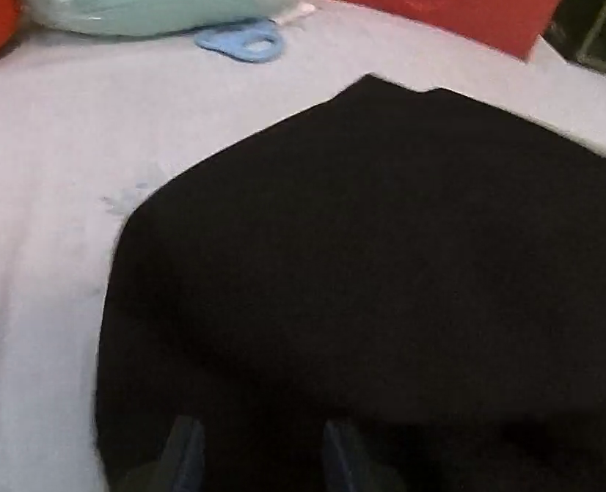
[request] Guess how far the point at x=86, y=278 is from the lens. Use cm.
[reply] 19.7
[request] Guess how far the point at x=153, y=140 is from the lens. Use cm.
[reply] 25.5
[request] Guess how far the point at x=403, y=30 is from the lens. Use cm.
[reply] 39.4
